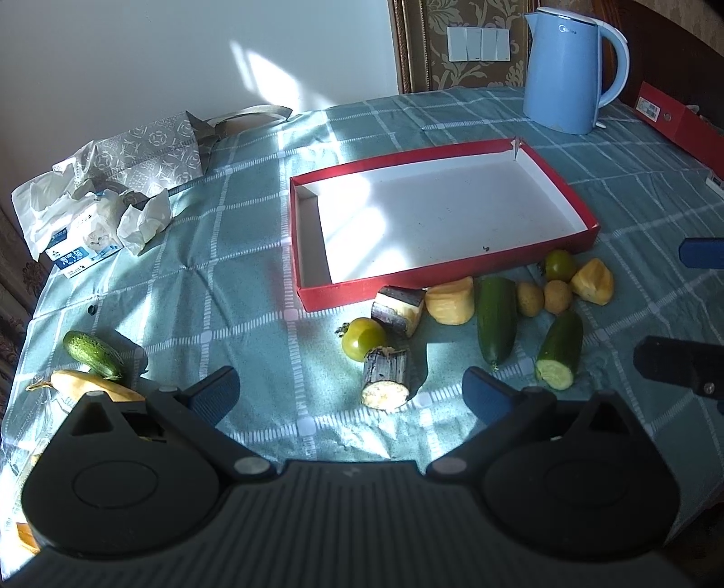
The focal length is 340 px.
> I'd like the distance from the camera to the grey bag. A rough figure will do.
Around 45 cm.
> Which is more close to camera, the cut cucumber at (560,355) or the small cucumber at (93,355)?
Going with the cut cucumber.
> Find the true width of the yellow chunk. A rough figure will do.
4 cm
> What depth would a depth sensor at the camera report for the blue kettle? A rough figure will do.
That's 40 cm.
